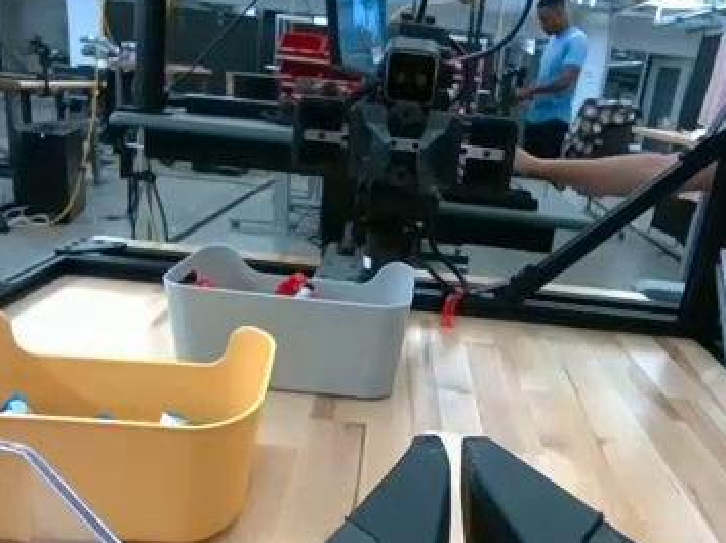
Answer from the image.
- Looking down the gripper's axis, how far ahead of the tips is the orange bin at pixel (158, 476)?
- 7.2 inches
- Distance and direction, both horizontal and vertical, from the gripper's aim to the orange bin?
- 4.9 inches left, then 4.4 inches down
